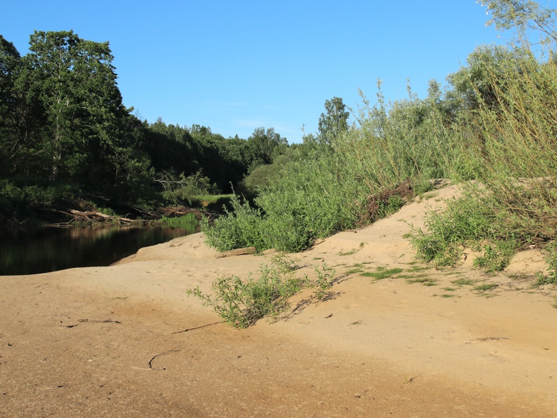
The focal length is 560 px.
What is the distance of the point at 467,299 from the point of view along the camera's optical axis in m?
6.41

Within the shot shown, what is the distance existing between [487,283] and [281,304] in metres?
2.56

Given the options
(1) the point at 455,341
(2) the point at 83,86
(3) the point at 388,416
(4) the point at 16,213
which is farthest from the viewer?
(2) the point at 83,86

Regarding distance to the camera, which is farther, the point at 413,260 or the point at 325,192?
the point at 325,192

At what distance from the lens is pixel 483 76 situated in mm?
19100

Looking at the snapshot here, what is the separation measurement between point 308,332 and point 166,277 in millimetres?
4012

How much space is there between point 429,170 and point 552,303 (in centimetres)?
631

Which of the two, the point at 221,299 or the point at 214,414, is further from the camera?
the point at 221,299

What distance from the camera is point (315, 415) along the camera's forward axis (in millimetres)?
3902

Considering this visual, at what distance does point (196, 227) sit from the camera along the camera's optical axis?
2890 centimetres

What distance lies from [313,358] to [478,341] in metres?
1.49

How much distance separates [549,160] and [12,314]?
7029mm

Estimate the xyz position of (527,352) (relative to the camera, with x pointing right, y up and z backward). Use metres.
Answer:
(2.07, -1.19, -4.68)

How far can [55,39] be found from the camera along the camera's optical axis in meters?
38.3

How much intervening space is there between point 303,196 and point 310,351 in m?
7.74

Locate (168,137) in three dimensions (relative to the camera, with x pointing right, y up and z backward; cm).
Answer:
(-1329, 867, -6756)

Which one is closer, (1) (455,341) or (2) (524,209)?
(1) (455,341)

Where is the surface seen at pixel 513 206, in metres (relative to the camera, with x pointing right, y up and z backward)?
(3.10, 0.04, -7.39)

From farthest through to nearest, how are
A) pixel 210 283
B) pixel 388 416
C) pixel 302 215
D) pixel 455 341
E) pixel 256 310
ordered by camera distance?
pixel 302 215 → pixel 210 283 → pixel 256 310 → pixel 455 341 → pixel 388 416

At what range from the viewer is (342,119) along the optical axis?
26.9 m

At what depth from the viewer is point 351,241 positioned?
10.3 m

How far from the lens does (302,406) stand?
406 cm

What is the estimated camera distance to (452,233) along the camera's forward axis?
8336mm
